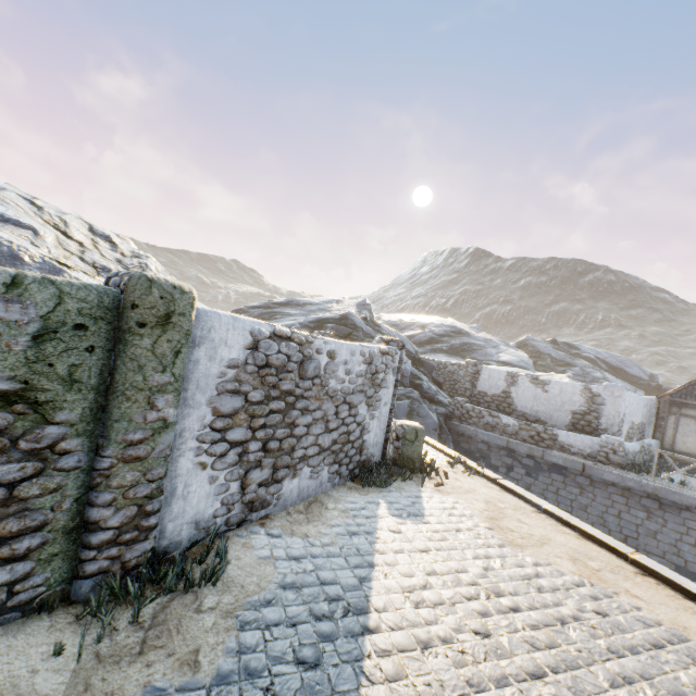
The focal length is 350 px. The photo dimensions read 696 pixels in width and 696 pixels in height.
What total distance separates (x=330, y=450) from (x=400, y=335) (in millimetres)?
14746

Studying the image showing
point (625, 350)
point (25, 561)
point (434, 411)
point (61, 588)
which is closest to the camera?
point (25, 561)

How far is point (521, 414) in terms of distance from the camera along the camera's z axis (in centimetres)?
1644

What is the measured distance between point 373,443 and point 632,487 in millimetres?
10873

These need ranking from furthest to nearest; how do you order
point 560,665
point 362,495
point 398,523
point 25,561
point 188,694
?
point 362,495, point 398,523, point 560,665, point 25,561, point 188,694

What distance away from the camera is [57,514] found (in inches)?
125

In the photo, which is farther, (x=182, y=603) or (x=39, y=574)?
(x=182, y=603)

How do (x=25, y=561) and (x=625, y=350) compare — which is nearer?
(x=25, y=561)

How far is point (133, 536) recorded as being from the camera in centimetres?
364

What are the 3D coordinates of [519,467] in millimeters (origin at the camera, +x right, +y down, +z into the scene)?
(7452, 5181, 15141)

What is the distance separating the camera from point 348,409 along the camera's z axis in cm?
702

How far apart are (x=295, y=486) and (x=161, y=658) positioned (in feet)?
10.2

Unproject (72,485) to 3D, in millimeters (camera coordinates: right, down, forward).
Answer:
(-2568, 1282, 3242)

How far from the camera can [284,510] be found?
18.9 feet

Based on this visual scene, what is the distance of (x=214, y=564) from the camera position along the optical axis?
418 centimetres

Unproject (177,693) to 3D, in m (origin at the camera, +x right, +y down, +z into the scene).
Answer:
(-1.32, 2.67, 2.70)

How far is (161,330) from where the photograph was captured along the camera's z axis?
11.7 feet

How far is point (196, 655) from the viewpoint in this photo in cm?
303

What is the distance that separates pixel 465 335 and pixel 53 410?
101 feet

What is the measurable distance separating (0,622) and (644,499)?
16.7 meters

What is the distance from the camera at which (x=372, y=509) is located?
20.9 feet

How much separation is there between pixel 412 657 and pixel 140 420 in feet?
11.7

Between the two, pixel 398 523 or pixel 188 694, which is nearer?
pixel 188 694
